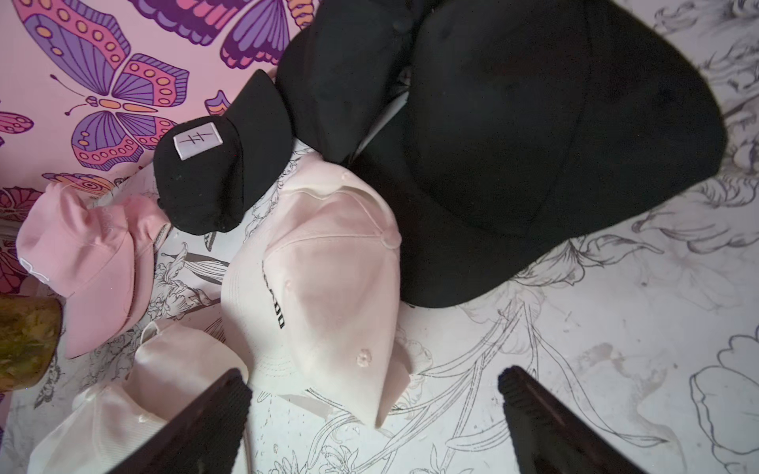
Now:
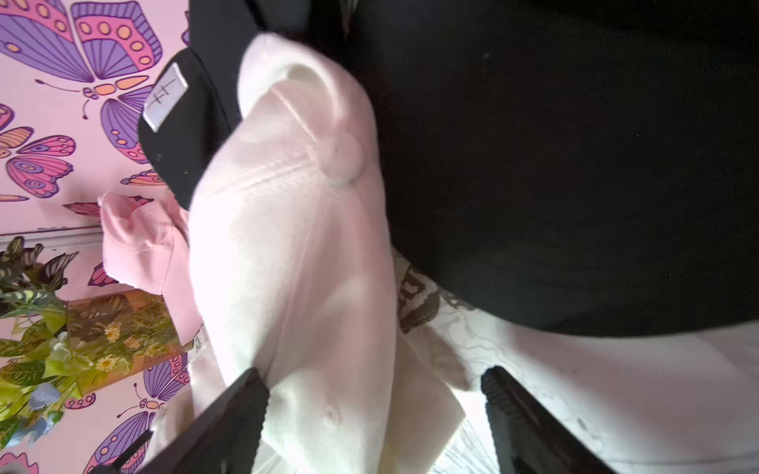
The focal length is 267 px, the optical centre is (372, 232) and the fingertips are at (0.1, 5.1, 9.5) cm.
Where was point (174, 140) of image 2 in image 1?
[198, 171]
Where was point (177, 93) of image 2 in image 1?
[212, 143]
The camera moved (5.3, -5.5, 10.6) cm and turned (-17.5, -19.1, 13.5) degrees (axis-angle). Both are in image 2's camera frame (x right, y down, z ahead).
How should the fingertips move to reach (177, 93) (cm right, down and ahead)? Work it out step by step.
In image 1: (212, 143)
Lens distortion: small
With the camera's turn undone = (212, 143) rotated by (17.5, 19.1, -13.5) degrees = (279, 93)
Disparity in x = 279 - 177 = 102 px
Pixels from centre = 279 - 372 = -93 px
Depth = (focal length · move right - pixels from centre · move ahead) / disparity = (267 · 5.3 - (-93) · 10.6) / 102 = (1415.1 - (-985.8)) / 102 = 2400.9 / 102 = 23.5 cm
Right of the camera ≈ -17.2 cm
Down from the camera ≈ -11.6 cm
Offset = (right, down, depth) - fingertips = (-17.2, -11.6, 23.5) - (0.1, 5.1, 9.5) = (-17.3, -16.7, 14.0) cm
If I closed now, would that point be between the fingertips? no
